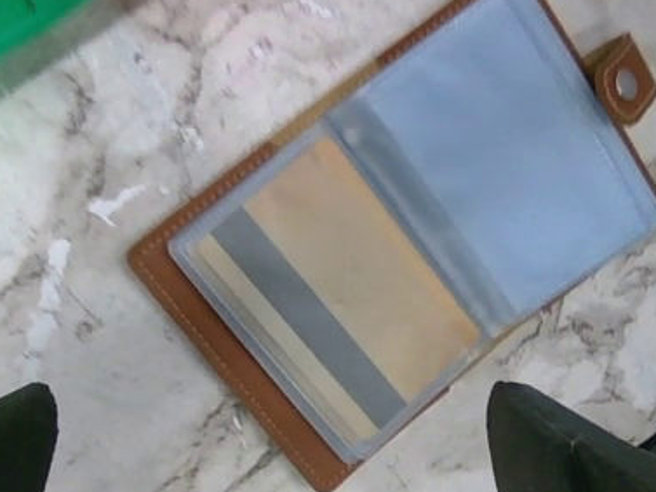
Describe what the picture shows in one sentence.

A brown card holder with clear plastic sleeves, one holding a tan card with a grey stripe, lies on a marbled surface between two dark gripper fingers, with something green in the top left corner.

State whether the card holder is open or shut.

The card holder is lying open.

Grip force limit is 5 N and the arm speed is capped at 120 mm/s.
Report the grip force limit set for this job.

5 N

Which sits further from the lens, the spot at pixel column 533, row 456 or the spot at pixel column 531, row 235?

the spot at pixel column 531, row 235

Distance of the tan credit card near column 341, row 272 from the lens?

around 24 centimeters

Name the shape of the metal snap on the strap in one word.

Round

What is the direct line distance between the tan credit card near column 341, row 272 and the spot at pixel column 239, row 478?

around 8 centimeters

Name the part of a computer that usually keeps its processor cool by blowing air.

The fan

